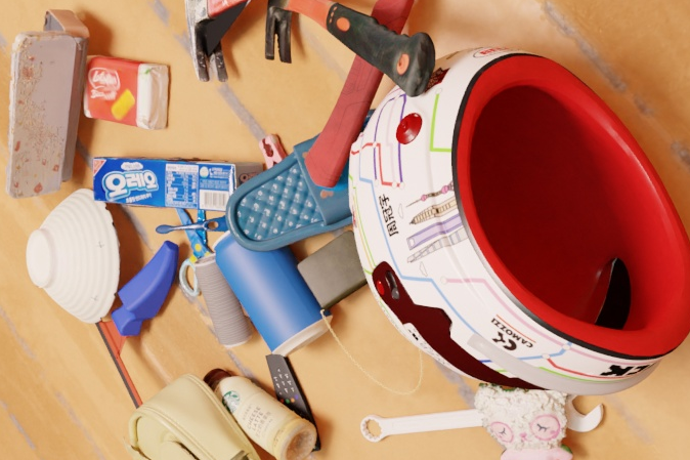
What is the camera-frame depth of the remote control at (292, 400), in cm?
110.8
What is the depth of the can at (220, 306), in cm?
110.3
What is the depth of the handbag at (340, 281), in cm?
99.1
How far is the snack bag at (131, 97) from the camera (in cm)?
113.7
